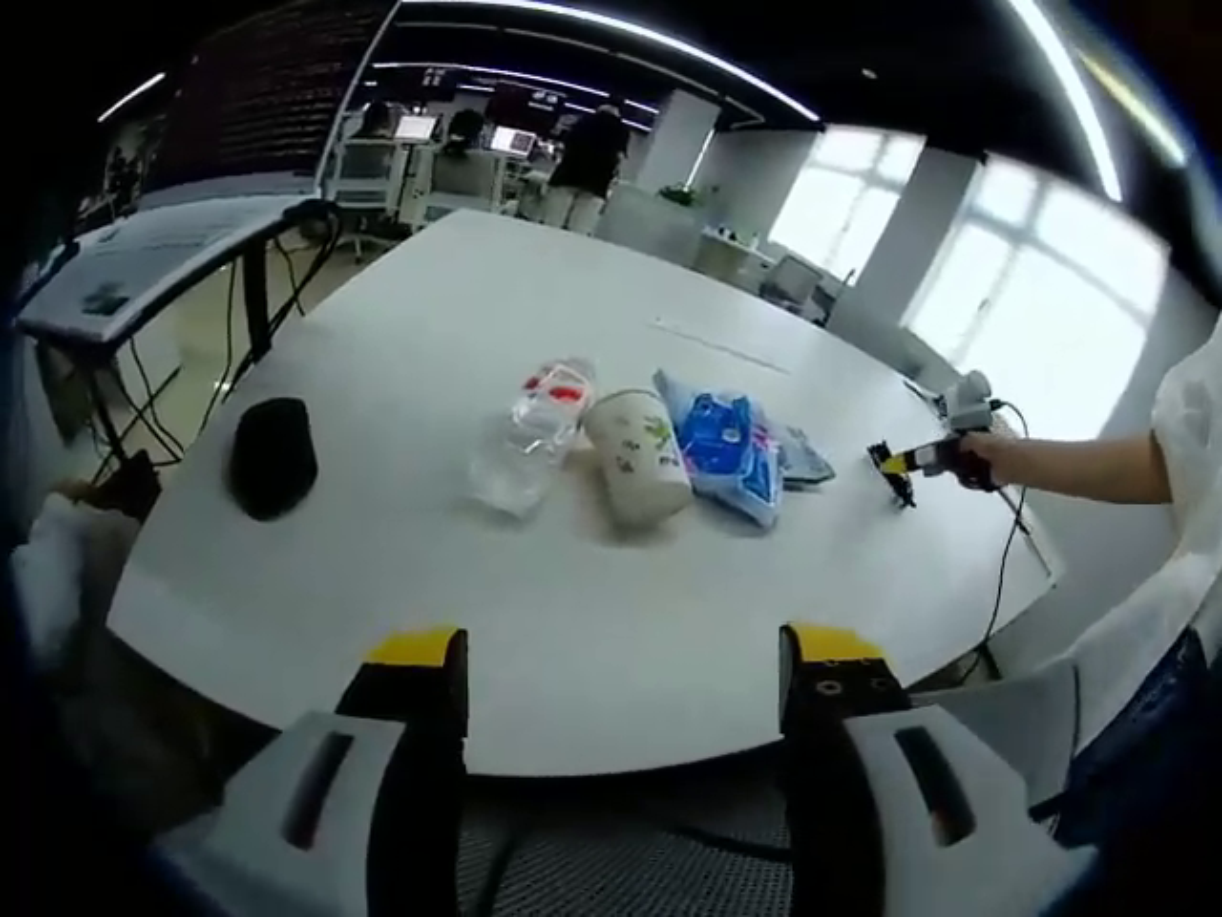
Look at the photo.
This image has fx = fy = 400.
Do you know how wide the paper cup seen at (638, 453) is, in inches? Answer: 2.2in
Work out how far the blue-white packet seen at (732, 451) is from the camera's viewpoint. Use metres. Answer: 0.359m
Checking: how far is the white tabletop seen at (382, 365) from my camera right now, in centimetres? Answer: 31.7cm
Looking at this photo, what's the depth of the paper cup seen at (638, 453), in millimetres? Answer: 269mm
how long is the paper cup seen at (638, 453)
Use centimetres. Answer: 10.0cm
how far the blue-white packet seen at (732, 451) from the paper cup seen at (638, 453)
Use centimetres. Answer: 12.6cm
